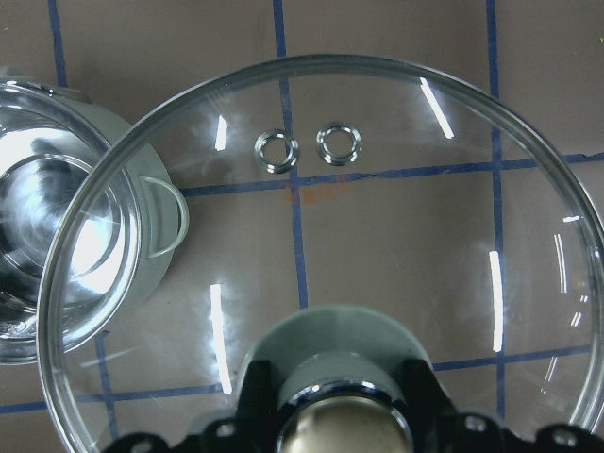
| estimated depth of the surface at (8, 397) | 51 centimetres |
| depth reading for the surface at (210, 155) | 48 centimetres |
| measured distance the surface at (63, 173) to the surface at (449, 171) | 42 centimetres |
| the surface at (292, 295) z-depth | 51 centimetres |
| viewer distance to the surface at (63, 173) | 45 centimetres |
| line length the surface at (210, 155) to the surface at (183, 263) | 13 centimetres |
